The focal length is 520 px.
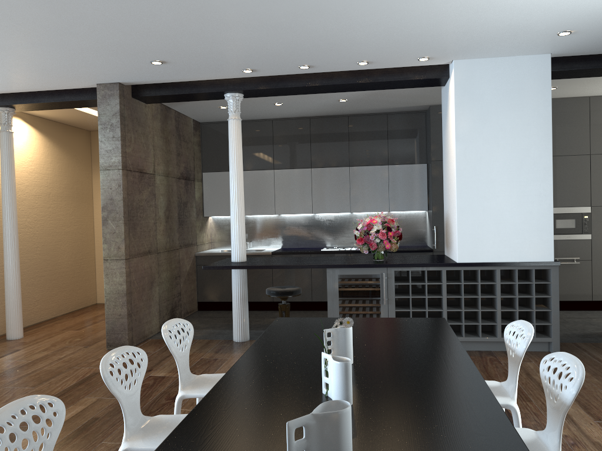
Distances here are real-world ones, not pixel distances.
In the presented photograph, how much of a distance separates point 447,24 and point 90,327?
581 cm

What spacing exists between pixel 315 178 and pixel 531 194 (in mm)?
3666

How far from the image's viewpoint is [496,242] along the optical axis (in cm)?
528

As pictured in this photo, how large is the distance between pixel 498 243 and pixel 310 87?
2.63m

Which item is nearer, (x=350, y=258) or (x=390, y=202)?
(x=350, y=258)

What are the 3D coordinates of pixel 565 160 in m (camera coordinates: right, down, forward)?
(3.70, -0.91, 7.28)

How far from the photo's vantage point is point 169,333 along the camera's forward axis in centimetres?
315

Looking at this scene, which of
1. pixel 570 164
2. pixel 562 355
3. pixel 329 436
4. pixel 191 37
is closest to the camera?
pixel 329 436

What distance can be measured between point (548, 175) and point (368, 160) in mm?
3265

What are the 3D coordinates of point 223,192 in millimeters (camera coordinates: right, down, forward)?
(-1258, -527, 8421)

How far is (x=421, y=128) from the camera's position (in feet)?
26.1

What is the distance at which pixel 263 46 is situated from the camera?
4685mm

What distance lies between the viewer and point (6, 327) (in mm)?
6550

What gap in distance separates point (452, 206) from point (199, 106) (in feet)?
12.2

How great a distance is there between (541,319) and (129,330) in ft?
14.7

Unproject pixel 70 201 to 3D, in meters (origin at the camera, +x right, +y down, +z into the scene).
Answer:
(-3.69, -0.39, 8.34)

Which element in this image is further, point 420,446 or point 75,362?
point 75,362

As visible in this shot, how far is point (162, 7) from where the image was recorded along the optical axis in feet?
12.3

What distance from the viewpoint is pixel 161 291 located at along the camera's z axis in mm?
6800

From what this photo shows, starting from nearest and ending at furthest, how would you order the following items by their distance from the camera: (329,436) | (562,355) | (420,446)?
(329,436), (420,446), (562,355)

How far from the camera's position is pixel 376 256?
5.78 meters

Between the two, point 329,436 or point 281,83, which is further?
point 281,83

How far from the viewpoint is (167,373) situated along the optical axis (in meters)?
4.94
